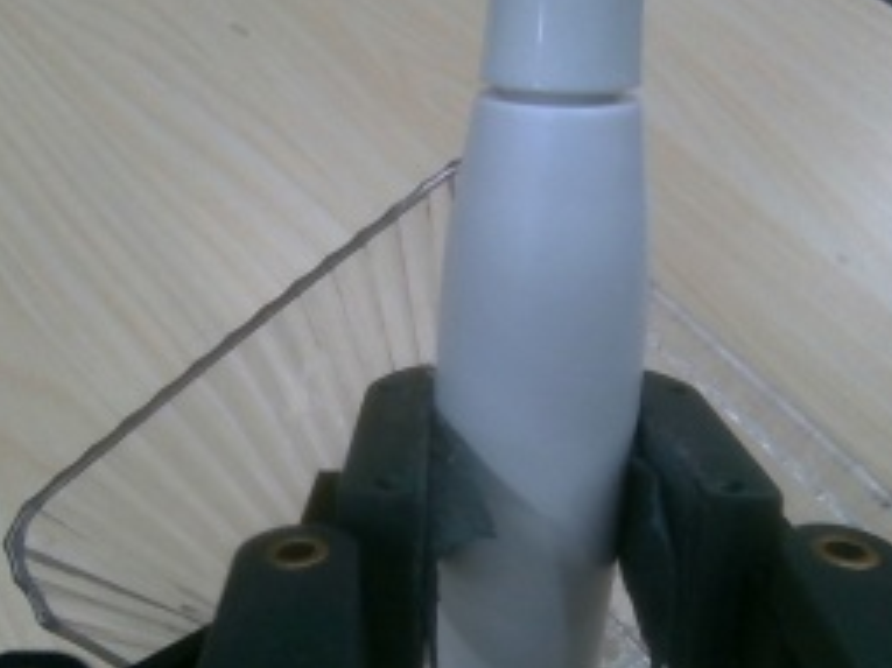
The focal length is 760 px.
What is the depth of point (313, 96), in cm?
27.1
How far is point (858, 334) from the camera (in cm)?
23.7
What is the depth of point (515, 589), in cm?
9.2
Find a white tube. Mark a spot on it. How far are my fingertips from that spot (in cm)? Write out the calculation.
Where the fingertips would meet: at (513, 436), depth ≈ 11.2 cm
White tube: at (543, 257), depth ≈ 7.9 cm
Ahead = object depth - fingertip depth = 7.9 - 11.2 = -3.3 cm
Right of the fingertips ≈ 0.1 cm
Down from the fingertips ≈ -2.1 cm
Straight-line distance = √(ahead² + right² + down²) = √((-3.3)² + 0.1² + (-2.1)²) = 3.9 cm
